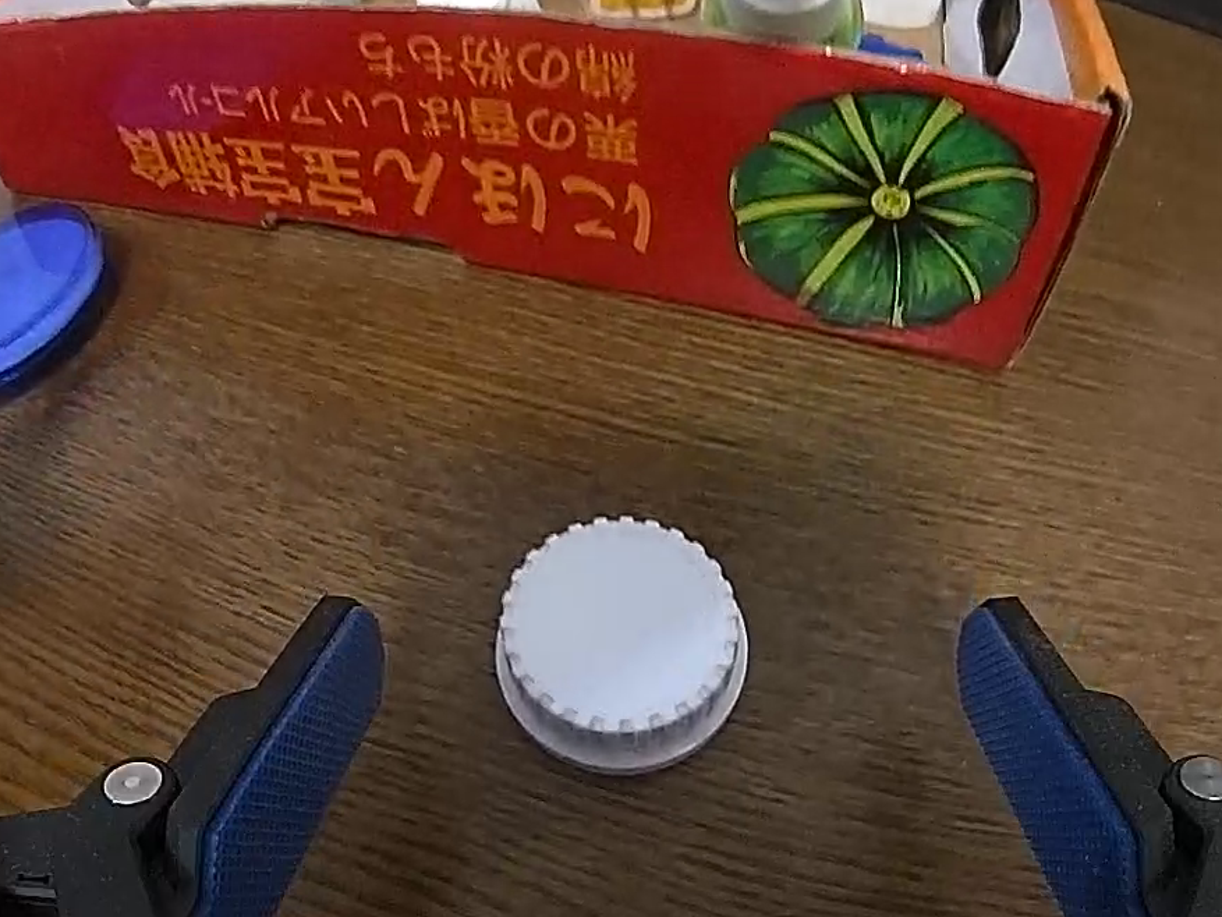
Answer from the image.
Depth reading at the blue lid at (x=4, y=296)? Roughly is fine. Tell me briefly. Somewhere near 17 centimetres.
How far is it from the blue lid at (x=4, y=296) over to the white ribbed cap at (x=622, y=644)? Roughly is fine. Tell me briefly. 19 centimetres
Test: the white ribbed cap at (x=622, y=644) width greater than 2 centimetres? Yes.
